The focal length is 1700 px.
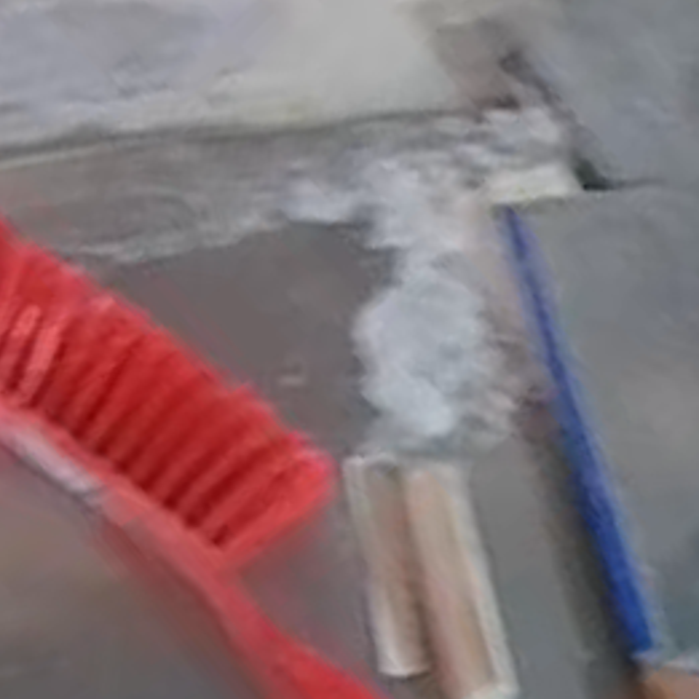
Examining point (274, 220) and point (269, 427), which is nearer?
point (269, 427)

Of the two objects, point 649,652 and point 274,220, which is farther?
point 274,220

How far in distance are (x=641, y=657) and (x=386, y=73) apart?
301 millimetres

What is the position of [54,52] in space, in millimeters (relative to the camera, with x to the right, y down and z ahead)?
(-134, -134, 781)

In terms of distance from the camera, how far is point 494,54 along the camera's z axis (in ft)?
2.633

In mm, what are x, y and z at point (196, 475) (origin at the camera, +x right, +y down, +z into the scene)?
(-56, 46, 625)

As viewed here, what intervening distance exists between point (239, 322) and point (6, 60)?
0.589 feet

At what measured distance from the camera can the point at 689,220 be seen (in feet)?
2.448

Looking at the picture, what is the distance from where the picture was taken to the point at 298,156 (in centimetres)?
74.8

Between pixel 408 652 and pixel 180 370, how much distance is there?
135 millimetres

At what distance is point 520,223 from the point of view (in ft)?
2.399

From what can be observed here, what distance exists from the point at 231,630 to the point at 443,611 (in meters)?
0.078

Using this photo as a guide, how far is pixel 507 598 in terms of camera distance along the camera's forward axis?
64.9 centimetres

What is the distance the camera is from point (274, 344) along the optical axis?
69.9 centimetres

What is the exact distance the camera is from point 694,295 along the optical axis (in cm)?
72.4

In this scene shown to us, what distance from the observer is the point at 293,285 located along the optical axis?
28.04 inches

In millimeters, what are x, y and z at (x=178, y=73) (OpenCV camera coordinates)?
(-78, -125, 787)

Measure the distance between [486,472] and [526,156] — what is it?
15.4 centimetres

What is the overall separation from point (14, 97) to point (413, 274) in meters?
0.202

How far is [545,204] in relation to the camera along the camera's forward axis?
2.420 feet
